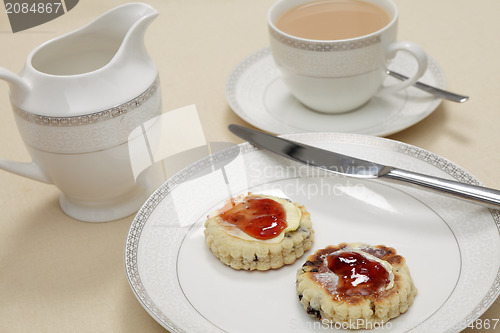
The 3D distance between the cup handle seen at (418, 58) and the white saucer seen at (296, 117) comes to 93 millimeters.
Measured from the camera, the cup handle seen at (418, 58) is 643 millimeters away.
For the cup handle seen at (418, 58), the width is 27 millimeters.
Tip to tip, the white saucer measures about 148 millimeters.
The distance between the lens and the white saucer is 664 millimeters.
